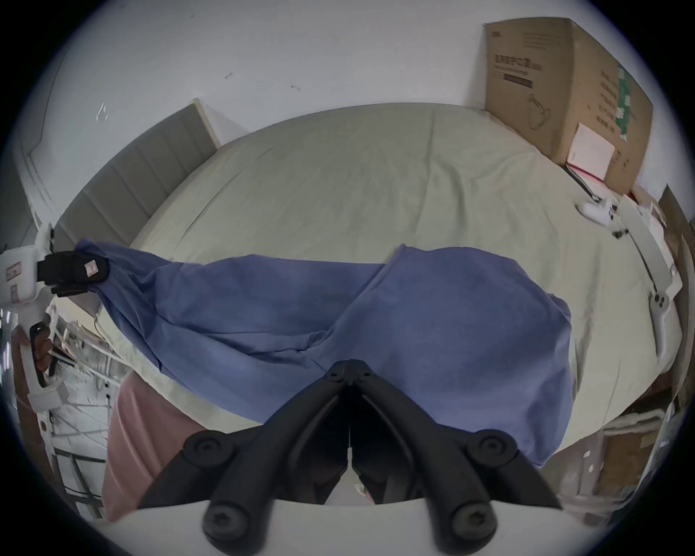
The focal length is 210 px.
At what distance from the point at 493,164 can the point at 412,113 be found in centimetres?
43.4

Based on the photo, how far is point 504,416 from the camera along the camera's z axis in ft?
0.344

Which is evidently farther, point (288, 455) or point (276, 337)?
point (276, 337)

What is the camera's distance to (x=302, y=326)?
184 millimetres

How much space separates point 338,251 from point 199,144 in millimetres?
1192

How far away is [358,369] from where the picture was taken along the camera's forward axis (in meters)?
0.091

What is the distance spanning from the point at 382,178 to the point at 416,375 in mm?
296

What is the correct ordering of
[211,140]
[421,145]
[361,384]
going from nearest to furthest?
1. [361,384]
2. [421,145]
3. [211,140]

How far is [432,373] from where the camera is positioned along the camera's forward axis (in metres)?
0.136

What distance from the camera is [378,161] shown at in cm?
35.2

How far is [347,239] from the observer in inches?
9.83

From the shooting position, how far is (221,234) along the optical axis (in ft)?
1.059

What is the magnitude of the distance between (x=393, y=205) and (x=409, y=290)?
143 millimetres

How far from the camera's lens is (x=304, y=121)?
2.280 feet

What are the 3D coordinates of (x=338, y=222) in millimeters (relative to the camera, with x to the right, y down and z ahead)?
(-11, -75, 271)

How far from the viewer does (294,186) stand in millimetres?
352

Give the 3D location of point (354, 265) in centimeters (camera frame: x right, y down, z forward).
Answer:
(0.8, -1.3, 22.2)

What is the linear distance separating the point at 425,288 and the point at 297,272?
0.441 feet

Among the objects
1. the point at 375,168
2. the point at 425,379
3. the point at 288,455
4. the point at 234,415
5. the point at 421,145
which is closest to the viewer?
the point at 288,455

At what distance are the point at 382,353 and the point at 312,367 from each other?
59 millimetres

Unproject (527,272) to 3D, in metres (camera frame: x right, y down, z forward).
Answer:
(0.205, -0.006, 0.176)

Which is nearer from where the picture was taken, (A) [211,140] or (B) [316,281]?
(B) [316,281]

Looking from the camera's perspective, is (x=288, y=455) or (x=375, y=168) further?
(x=375, y=168)
